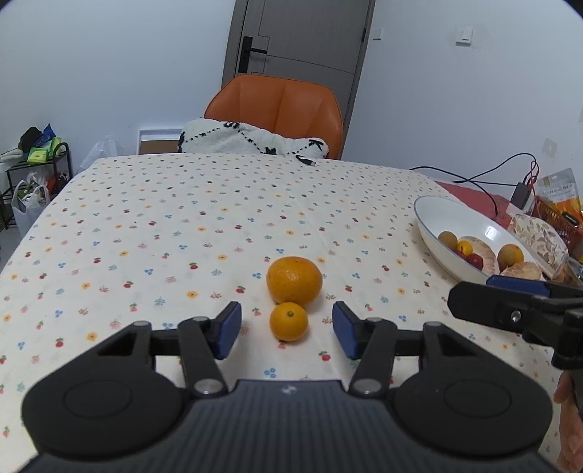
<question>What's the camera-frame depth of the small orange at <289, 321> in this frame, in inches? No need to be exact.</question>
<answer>Approx. 6 in</answer>
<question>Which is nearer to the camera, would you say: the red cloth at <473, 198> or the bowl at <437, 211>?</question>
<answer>The bowl</answer>
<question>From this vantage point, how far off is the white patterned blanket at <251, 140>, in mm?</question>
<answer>Approx. 780 mm</answer>
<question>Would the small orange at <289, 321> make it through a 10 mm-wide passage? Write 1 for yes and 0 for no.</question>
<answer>0</answer>
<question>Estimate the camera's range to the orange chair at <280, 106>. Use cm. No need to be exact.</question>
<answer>Approx. 87 cm</answer>
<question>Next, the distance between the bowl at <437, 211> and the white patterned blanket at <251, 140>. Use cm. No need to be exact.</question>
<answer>Approx. 61 cm</answer>
